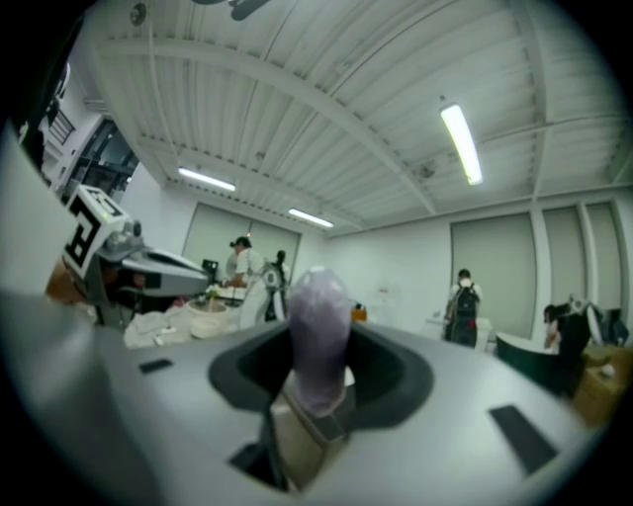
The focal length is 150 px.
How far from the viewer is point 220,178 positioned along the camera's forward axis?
279.0cm

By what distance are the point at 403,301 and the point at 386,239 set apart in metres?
1.561

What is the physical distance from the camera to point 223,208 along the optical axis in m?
3.807

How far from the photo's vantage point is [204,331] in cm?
166.7

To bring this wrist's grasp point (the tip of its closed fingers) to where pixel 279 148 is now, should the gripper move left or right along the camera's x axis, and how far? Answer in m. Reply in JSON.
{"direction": "left", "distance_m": 0.611}

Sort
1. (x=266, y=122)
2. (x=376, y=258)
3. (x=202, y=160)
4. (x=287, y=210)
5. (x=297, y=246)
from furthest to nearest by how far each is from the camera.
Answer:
(x=297, y=246)
(x=287, y=210)
(x=376, y=258)
(x=202, y=160)
(x=266, y=122)

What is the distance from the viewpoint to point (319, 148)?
6.052 feet

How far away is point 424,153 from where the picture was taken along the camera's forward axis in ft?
4.926

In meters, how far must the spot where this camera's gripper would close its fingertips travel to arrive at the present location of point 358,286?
4.086

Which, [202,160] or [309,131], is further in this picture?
[202,160]

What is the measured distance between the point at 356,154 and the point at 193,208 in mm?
4522

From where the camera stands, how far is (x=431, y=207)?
2315 millimetres

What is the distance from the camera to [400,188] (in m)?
2.358

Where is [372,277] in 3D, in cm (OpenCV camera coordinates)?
(131.6, 73.1, 364.5)

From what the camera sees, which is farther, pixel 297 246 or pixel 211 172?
pixel 297 246

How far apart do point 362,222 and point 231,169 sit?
3.330 m

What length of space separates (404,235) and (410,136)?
7.513 feet

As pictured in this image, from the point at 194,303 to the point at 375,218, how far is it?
171.29 inches

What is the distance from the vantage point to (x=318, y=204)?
3.257 meters

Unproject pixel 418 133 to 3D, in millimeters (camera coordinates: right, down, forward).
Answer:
(1124, -1322, 1261)

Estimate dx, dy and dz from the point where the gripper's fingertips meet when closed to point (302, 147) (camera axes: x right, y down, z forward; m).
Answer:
(-0.261, -1.494, 1.758)

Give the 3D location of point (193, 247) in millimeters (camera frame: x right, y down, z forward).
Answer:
(-3635, -33, 3460)

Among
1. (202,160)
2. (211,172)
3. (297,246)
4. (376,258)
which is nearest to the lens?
(202,160)

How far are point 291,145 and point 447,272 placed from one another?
3.393m

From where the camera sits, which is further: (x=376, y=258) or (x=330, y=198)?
(x=376, y=258)

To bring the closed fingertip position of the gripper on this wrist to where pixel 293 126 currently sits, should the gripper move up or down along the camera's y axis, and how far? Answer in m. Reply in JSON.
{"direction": "up", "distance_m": 1.574}

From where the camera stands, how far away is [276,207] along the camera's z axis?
4.089 meters
